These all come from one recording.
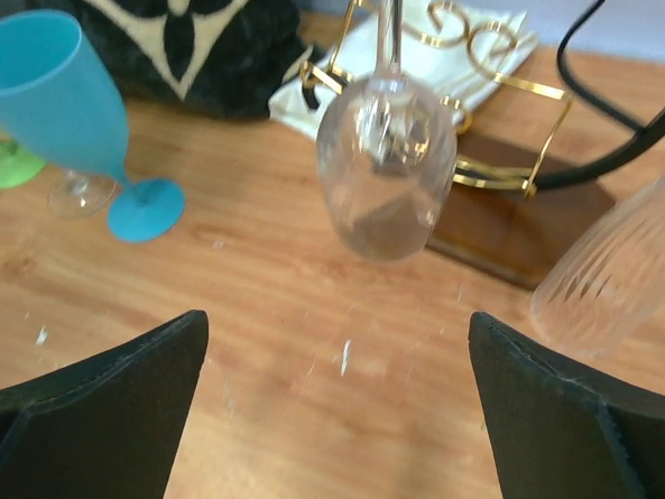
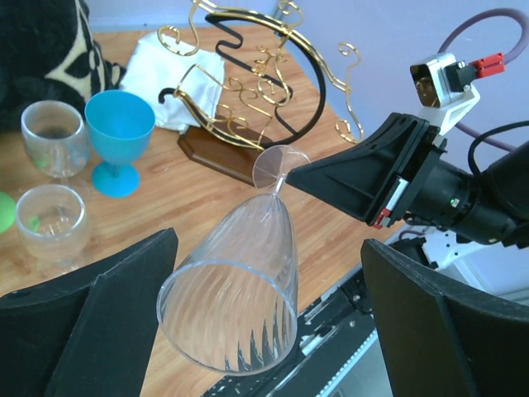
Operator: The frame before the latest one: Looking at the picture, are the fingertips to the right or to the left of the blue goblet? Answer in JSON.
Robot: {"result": "right"}
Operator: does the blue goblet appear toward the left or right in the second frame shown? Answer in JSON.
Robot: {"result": "left"}
